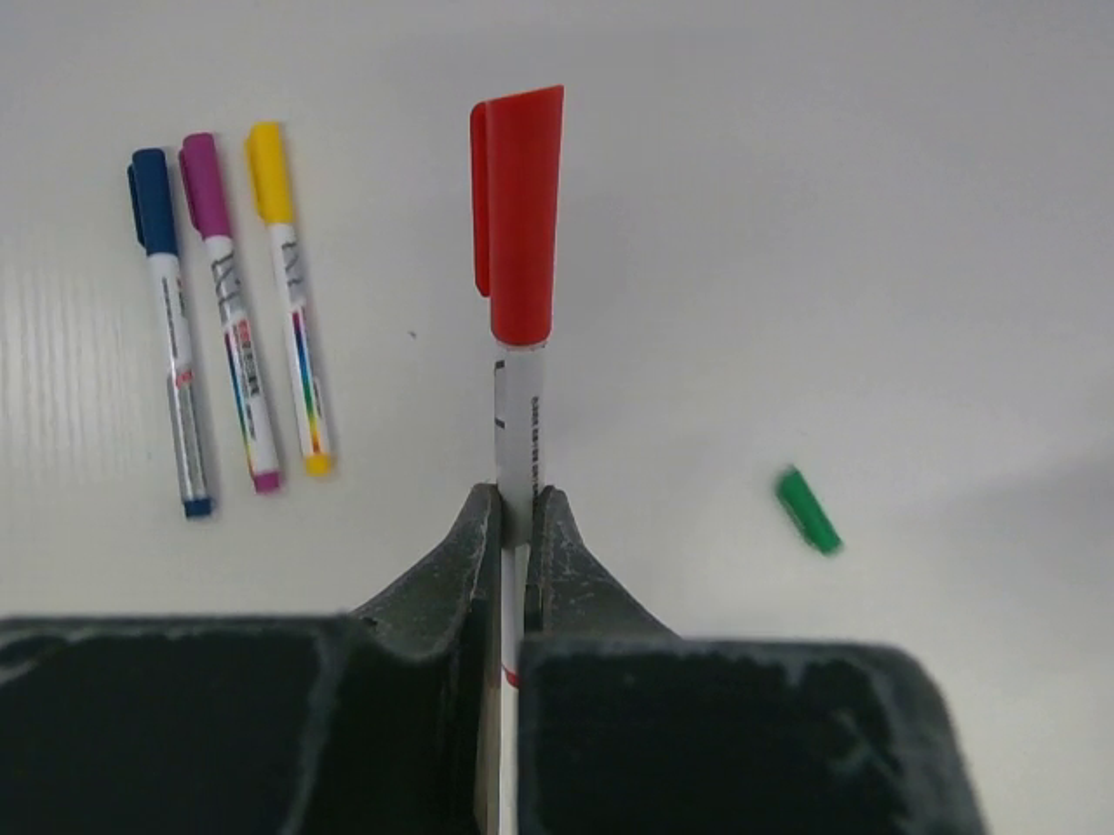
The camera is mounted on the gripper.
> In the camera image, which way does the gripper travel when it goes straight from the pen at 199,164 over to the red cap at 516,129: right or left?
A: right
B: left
A: right
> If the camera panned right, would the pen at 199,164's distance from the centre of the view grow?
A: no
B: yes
B: yes
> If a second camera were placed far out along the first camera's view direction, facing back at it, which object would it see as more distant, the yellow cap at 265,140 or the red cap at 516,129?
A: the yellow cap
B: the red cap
B: the red cap
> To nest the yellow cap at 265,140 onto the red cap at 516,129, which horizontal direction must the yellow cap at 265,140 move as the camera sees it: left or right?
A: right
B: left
A: right
